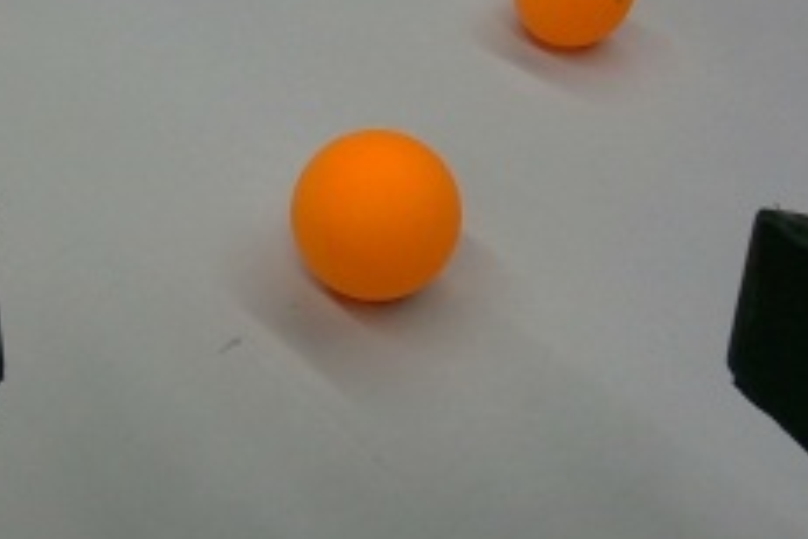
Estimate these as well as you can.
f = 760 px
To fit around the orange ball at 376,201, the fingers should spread 4 centimetres.
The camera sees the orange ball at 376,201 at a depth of 16 centimetres.
